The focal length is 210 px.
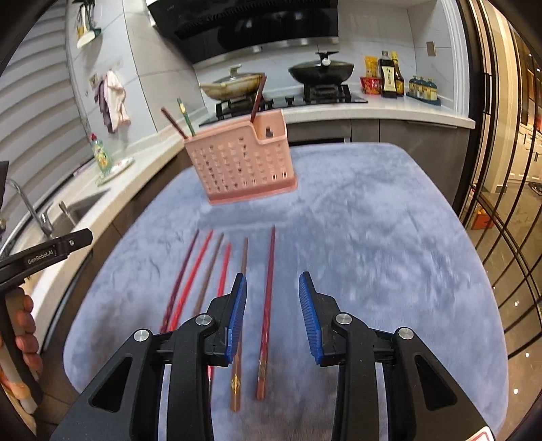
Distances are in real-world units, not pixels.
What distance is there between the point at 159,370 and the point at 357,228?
0.28 metres

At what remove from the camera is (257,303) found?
0.764ft

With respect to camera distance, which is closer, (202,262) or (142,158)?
(202,262)

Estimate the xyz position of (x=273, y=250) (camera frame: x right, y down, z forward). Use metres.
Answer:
(0.002, 0.030, 0.289)

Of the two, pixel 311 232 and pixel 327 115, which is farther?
pixel 327 115

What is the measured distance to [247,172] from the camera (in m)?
0.37

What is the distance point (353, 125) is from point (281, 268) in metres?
0.69

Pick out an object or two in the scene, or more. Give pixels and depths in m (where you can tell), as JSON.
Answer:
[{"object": "glass door", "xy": [501, 170]}, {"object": "pink perforated utensil holder", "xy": [241, 166], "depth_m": 0.360}, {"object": "blue-grey mat", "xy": [366, 237], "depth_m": 0.266}]

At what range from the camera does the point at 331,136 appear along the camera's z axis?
0.74 meters

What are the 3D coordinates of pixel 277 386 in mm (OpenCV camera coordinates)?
(5, 148, 156)

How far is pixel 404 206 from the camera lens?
293 mm

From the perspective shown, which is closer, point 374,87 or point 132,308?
point 132,308

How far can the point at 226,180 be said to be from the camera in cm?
38.2

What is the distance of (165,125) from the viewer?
828 millimetres

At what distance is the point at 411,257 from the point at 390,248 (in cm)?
3.1

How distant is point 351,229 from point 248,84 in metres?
0.85

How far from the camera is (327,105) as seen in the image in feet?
2.31

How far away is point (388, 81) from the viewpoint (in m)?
0.73
